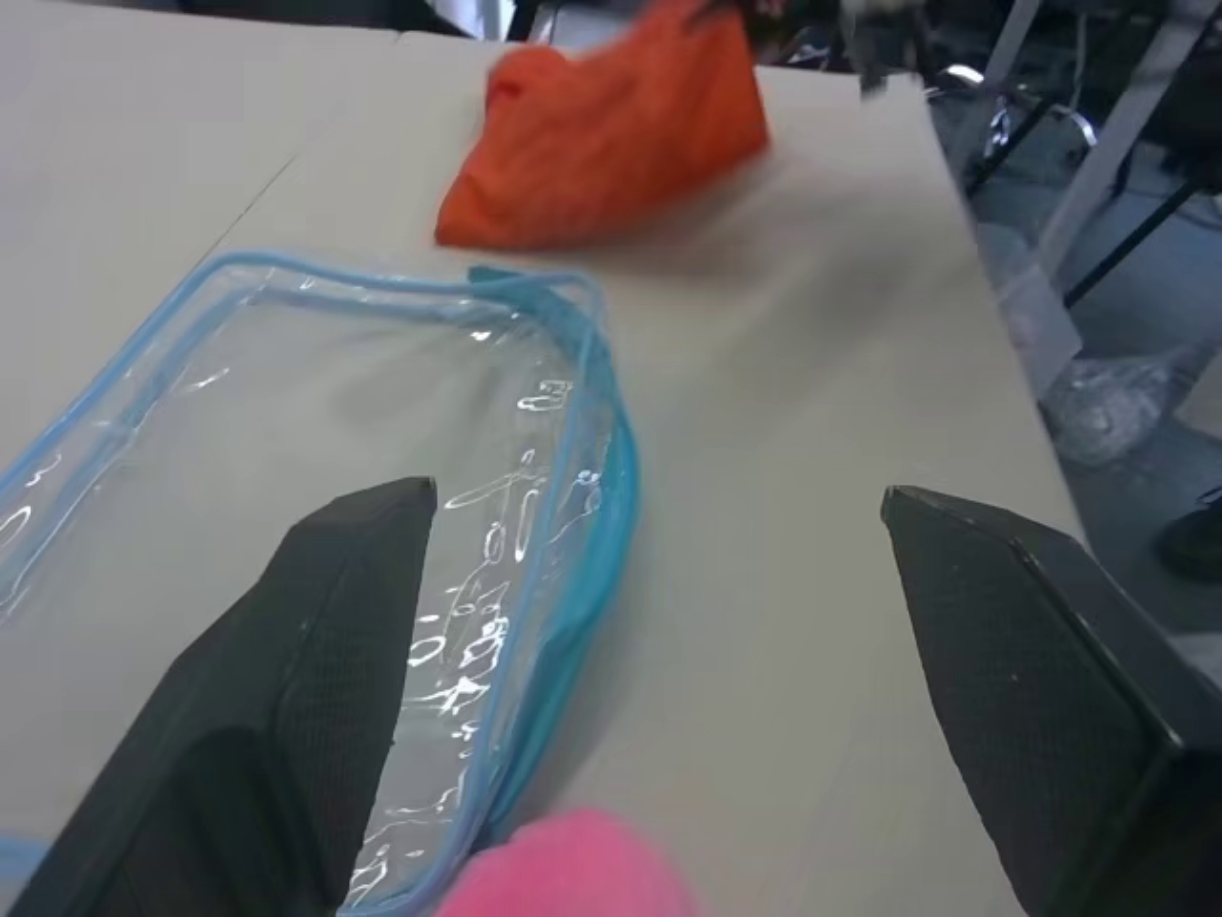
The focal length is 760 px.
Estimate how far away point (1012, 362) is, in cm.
31.8
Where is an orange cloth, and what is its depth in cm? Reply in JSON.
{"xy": [596, 142], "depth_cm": 38.0}
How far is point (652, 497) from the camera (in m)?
0.255
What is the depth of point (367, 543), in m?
0.076
